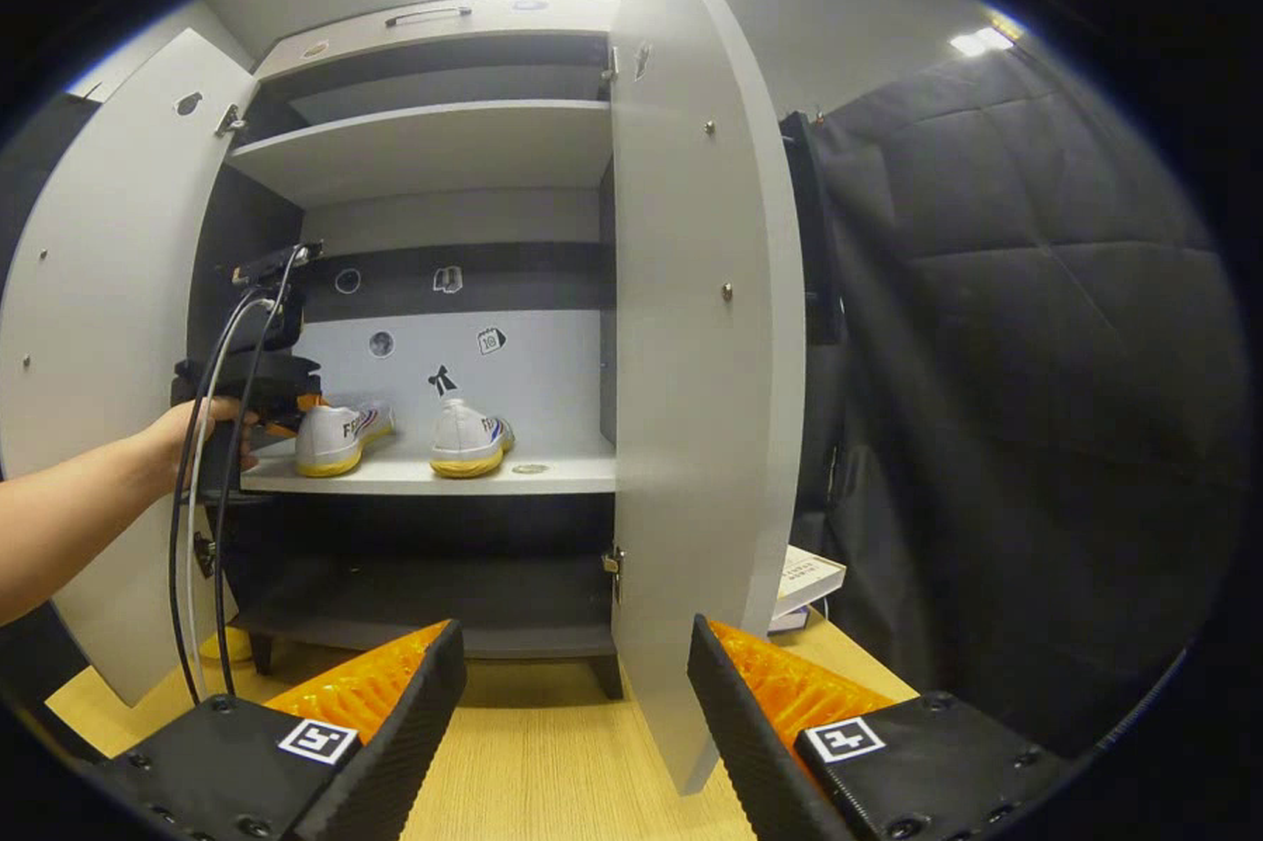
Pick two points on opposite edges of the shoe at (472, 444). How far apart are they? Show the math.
True size: about 6.5 cm
Opposite edges: (436, 431), (502, 456)
Size in pixels = sqrt((502 - 436)^2 + (456 - 431)^2) = 71 px
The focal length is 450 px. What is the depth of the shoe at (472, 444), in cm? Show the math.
Depth = focal length * true size / size in pixels = 450 * 6.5 / 71 = 41.2 cm
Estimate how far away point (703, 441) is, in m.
0.206
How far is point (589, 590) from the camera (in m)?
0.527
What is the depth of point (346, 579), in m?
0.516
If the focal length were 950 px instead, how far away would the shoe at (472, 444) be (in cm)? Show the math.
Depth = focal length * true size / size in pixels = 950 * 6.5 / 71 = 87.0 cm
